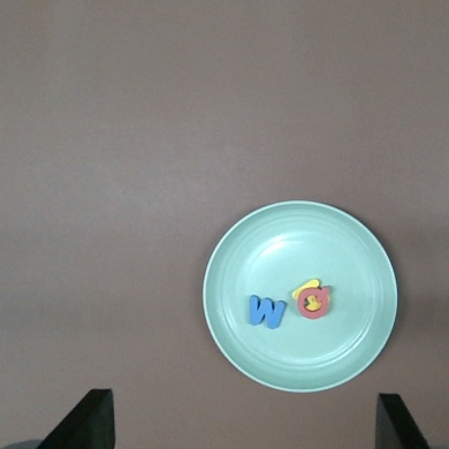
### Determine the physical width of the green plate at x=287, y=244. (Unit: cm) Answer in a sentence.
Measured across, the green plate at x=287, y=244 comes to 19.9 centimeters.

